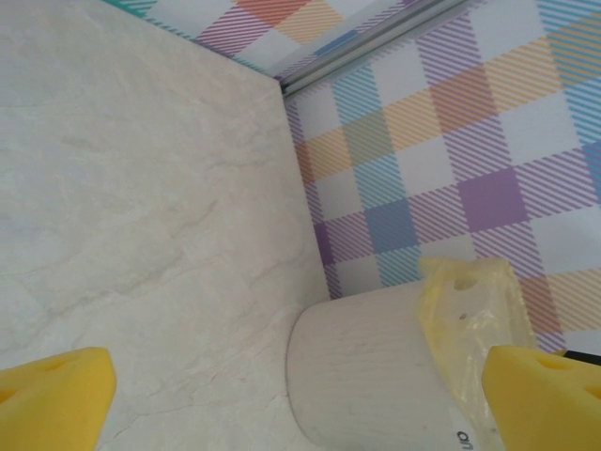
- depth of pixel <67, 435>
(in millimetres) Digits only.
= 75
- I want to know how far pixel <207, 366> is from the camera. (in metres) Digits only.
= 0.421
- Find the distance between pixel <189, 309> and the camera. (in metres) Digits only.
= 0.421
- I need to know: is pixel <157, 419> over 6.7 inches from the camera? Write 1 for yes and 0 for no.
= 1
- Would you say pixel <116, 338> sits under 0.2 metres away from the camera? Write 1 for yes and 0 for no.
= 0
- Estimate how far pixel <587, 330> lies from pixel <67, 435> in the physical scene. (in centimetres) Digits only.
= 67.3
